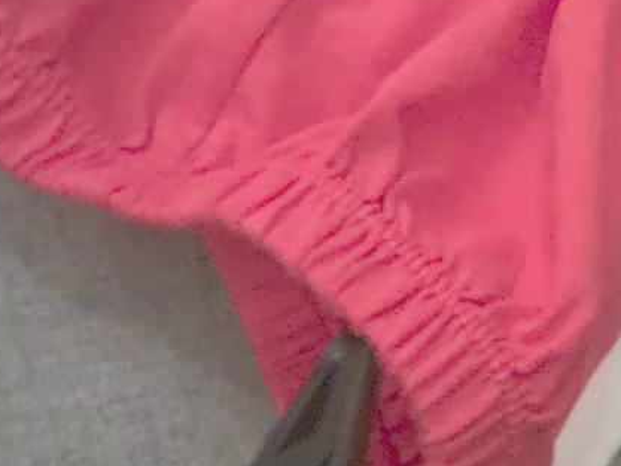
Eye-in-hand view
Say the depth of the spot at (163, 148). Answer in mm. Leave out the unit.
Answer: 136
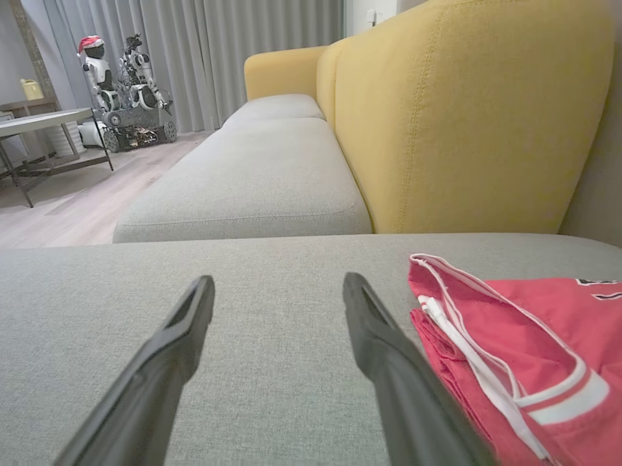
Say the depth of the spot at (264, 99). Answer in mm. Leave out the unit.
Answer: 2599
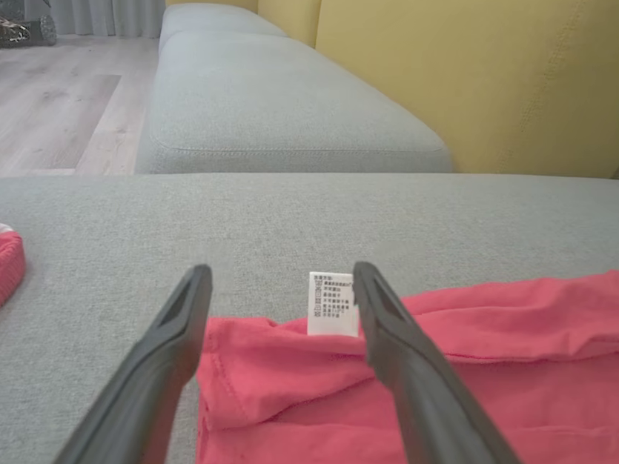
Say the depth of the spot at (114, 236). Answer in mm. Leave out the unit.
Answer: 277
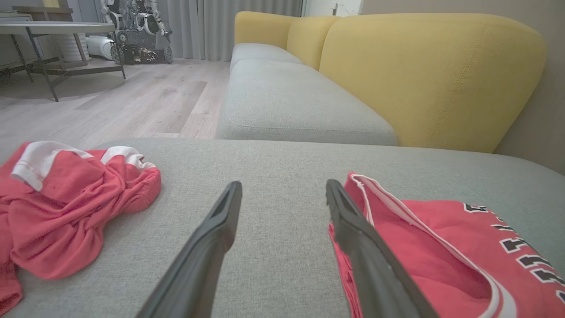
Say the depth of the spot at (119, 80). Answer in mm. Leave out the unit.
Answer: 1946
